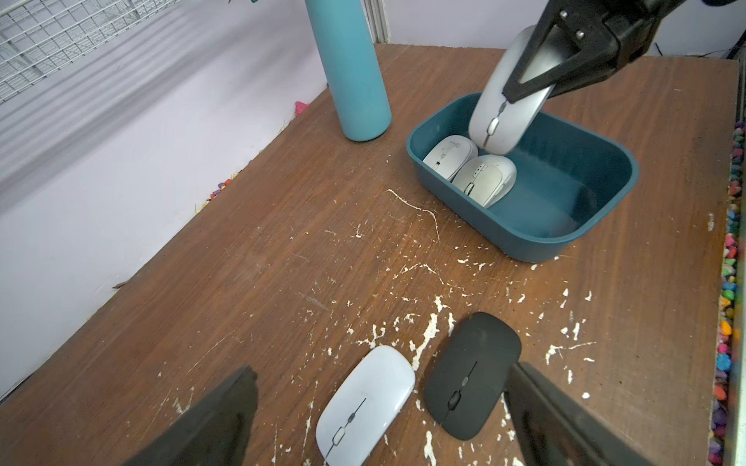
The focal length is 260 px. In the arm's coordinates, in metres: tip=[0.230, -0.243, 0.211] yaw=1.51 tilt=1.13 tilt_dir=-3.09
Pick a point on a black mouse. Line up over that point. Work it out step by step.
Black mouse: at (464, 387)
Going straight down, the gripper lands at: (424, 417)
Gap right in the picture ~ 0.042 m
Gap up in the picture ~ 0.021 m
Picture right, in the arm's axes = (cos(yaw), sin(yaw)) = (cos(1.51), sin(1.51)) = (0.061, 0.998)
Picture up, in the arm's axes = (-sin(yaw), cos(yaw)) = (-0.998, 0.061)
Move = gap right * picture right + gap up * picture up = 0.042 * (0.061, 0.998) + 0.021 * (-0.998, 0.061) = (-0.018, 0.043) m
Goal = tip + move = (0.230, -0.243) + (-0.018, 0.043) = (0.212, -0.200) m
Distance to move = sqrt((-0.018)**2 + 0.043**2) = 0.047 m
Lined up already (within 0.02 m)? 0.047 >= 0.02, so no
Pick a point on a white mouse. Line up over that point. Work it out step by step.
White mouse: at (366, 403)
Going straight down, the gripper lands at: (424, 417)
Gap right in the picture ~ -0.051 m
Gap up in the picture ~ 0.011 m
Picture right, in the arm's axes = (cos(yaw), sin(yaw)) = (cos(1.51), sin(1.51)) = (0.061, 0.998)
Picture up, in the arm's axes = (-sin(yaw), cos(yaw)) = (-0.998, 0.061)
Move = gap right * picture right + gap up * picture up = -0.051 * (0.061, 0.998) + 0.011 * (-0.998, 0.061) = (-0.014, -0.050) m
Goal = tip + move = (0.230, -0.243) + (-0.014, -0.050) = (0.216, -0.293) m
Distance to move = sqrt((-0.014)**2 + (-0.050)**2) = 0.052 m
Lined up already (within 0.02 m)? 0.052 >= 0.02, so no
